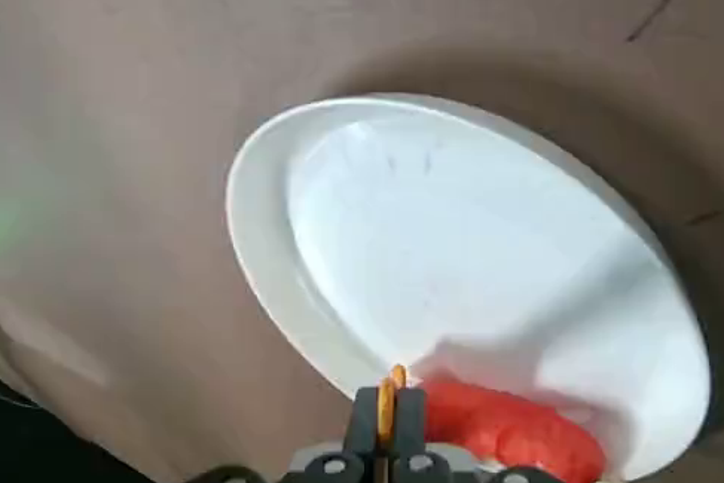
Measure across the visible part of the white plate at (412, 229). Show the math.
Physical size ≈ 17.1 cm
Edge pixels: (227, 196), (701, 339)
Apparent size = sqrt((701 - 227)^2 + (339 - 196)^2) = 495 px
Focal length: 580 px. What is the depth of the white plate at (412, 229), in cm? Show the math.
Depth = focal length * physical size / apparent size = 580 * 17.1 / 495 = 20.0 cm
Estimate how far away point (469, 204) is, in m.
0.185
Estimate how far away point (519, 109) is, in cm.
16.1
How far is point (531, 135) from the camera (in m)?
0.157
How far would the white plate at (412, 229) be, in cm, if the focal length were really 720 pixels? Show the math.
Depth = focal length * physical size / apparent size = 720 * 17.1 / 495 = 24.9 cm
